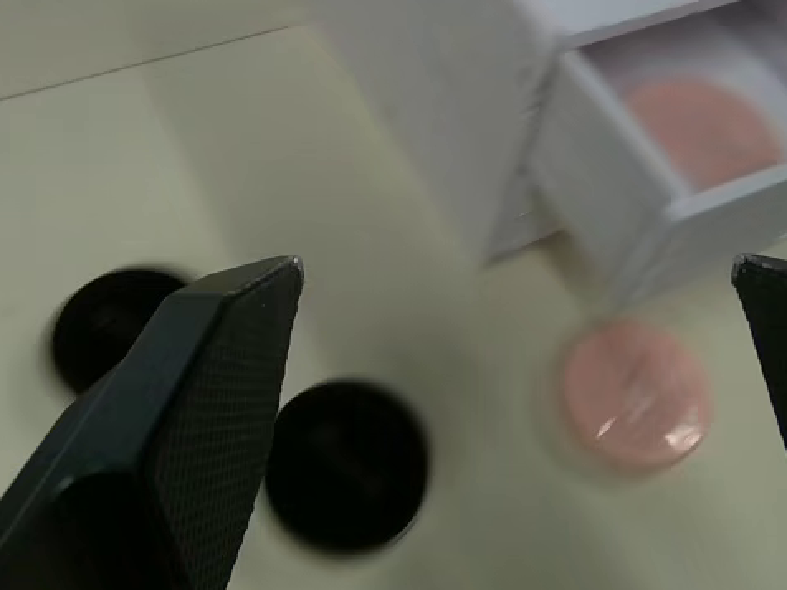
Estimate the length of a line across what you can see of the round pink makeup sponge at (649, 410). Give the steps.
Physical span ≈ 5.4 cm
Edge pixels: (579, 340), (690, 451)
Span in the image = √((690 − 579)² + (451 − 340)²) = 157 px
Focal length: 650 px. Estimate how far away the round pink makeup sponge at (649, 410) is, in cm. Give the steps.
Distance = focal length × physical span ÷ span in the image = 650 × 5.4 ÷ 157 = 22.4 cm
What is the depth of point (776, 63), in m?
0.248
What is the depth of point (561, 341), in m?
0.256
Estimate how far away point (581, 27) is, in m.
0.178
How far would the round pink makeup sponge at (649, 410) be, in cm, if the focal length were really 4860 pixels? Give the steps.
Distance = focal length × physical span ÷ span in the image = 4860 × 5.4 ÷ 157 = 167.2 cm
